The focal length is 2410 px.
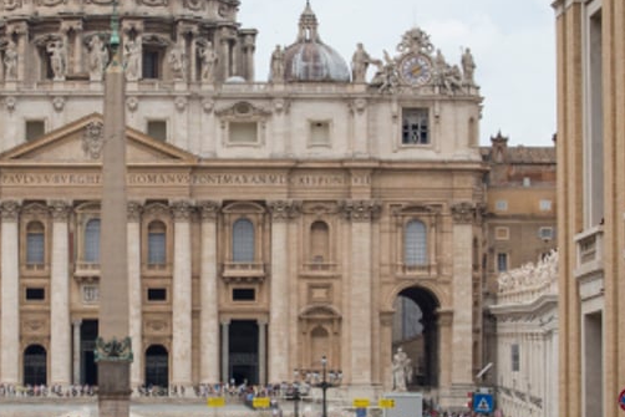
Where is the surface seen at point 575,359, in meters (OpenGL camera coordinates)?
(4.71, -2.70, -43.49)

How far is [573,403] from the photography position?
43525 mm

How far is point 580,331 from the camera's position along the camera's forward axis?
1706 inches

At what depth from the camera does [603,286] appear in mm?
41366

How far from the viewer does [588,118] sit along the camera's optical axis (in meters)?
43.1

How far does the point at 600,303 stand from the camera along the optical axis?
137ft

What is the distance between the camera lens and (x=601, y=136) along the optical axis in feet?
139

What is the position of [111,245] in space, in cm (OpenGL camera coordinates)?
(-518, -96, -6197)

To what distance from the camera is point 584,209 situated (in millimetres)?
43481

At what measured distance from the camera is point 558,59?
148 ft

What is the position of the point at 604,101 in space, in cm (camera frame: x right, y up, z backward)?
(501, 184, -4169)

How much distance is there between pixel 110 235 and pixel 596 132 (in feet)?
71.1

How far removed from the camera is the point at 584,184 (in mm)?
43384

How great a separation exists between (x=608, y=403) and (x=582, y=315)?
8.75 ft
